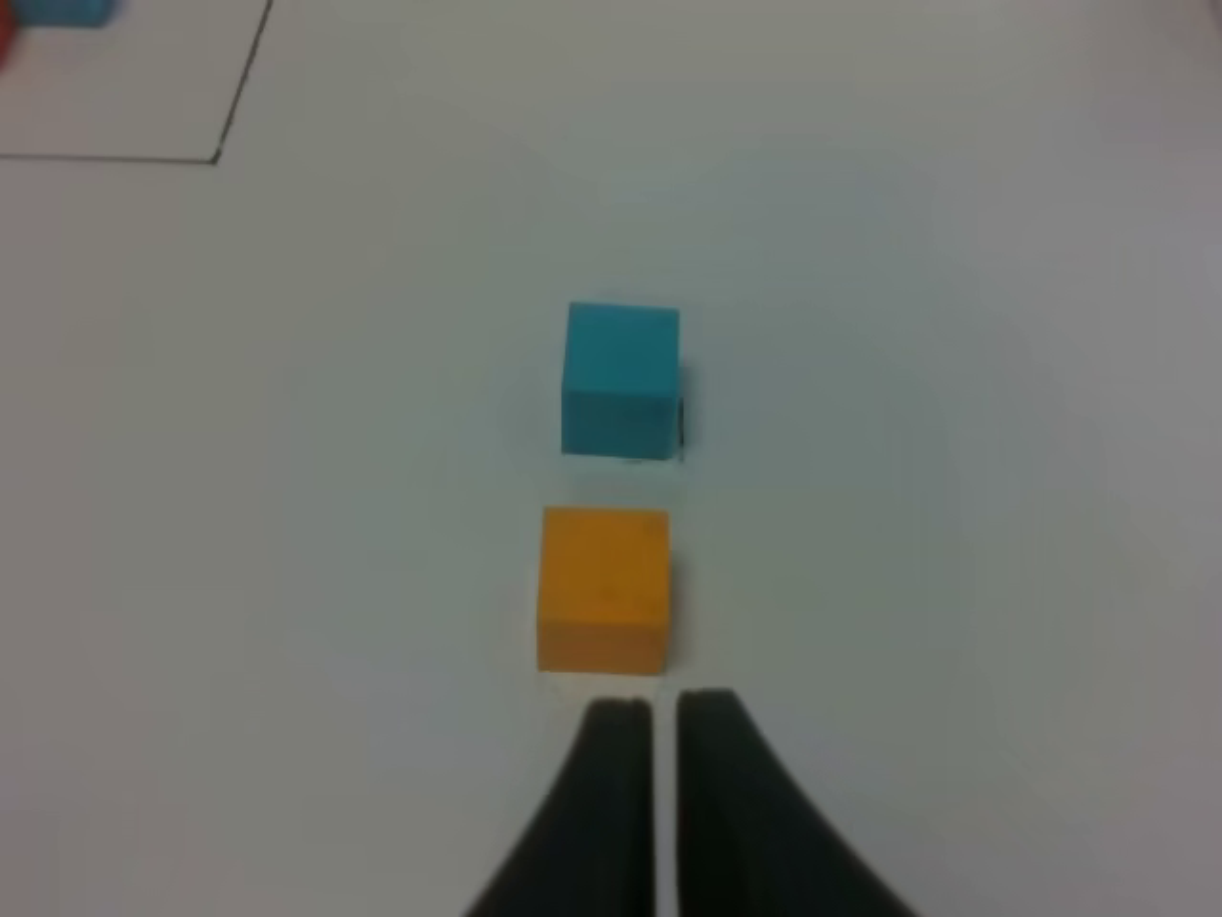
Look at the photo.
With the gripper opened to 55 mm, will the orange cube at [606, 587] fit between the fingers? yes
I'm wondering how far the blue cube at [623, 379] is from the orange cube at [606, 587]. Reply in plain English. It comes to 83 mm.
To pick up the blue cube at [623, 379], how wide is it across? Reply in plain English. I'd estimate 41 mm.
